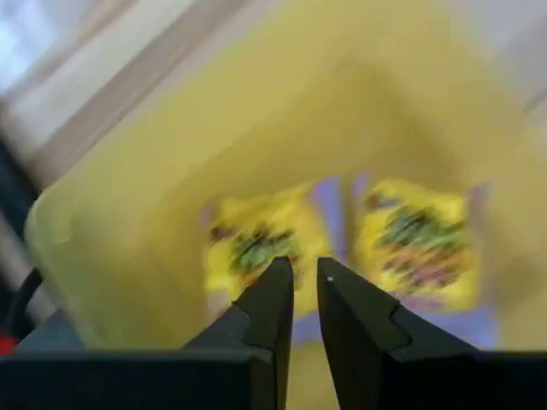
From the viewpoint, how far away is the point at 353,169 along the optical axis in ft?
0.652

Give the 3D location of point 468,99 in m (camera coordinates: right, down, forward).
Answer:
(0.101, -0.055, 0.191)

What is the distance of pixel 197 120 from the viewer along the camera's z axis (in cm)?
20.3

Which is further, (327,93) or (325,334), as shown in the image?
(327,93)

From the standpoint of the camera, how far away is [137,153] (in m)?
0.163

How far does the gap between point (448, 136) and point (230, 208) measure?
0.394 ft

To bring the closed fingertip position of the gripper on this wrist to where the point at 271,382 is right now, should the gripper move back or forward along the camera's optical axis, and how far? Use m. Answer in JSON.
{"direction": "back", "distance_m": 0.055}

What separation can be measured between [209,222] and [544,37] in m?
0.195

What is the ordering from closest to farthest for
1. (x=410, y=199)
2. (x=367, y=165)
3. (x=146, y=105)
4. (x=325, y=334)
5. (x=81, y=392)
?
(x=81, y=392) < (x=325, y=334) < (x=410, y=199) < (x=367, y=165) < (x=146, y=105)

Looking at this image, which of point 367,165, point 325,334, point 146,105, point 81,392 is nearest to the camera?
point 81,392

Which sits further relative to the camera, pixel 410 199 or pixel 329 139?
pixel 329 139

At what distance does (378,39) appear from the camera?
0.198m

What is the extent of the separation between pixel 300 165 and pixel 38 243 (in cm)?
13.0

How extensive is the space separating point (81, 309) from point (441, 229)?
16.9 centimetres

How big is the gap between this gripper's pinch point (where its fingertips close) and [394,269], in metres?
0.082

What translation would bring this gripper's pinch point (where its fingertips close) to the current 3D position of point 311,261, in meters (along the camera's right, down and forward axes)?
(0.010, 0.009, 0.080)

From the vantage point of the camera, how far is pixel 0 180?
0.216 meters

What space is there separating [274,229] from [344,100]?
0.261 ft

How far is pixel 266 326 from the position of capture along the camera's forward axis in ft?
0.213

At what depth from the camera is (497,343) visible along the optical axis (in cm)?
18.7

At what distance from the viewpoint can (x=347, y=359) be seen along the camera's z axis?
7.7 centimetres

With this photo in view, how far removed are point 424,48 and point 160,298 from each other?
0.649 ft

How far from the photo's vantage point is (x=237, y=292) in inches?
7.70

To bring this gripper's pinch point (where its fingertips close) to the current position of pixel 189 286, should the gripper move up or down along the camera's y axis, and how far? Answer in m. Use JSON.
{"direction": "down", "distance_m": 0.026}

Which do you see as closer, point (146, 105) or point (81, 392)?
point (81, 392)

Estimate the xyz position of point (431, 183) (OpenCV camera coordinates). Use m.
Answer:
(0.083, -0.011, 0.193)

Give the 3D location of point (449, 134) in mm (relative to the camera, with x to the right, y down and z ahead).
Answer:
(92, -36, 192)
